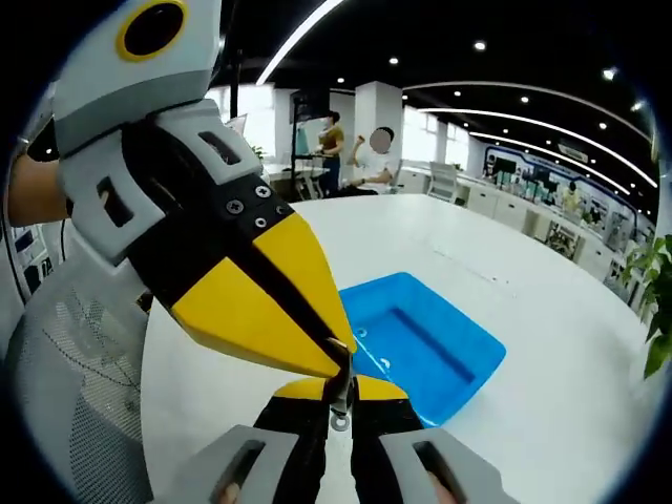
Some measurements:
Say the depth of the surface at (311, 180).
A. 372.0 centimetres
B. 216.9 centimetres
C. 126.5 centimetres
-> B
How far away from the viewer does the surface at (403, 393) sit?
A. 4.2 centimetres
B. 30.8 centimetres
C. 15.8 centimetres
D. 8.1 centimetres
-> D
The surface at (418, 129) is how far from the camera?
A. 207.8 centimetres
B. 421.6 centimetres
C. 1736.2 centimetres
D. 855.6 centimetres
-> B
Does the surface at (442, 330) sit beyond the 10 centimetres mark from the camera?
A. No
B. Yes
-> B
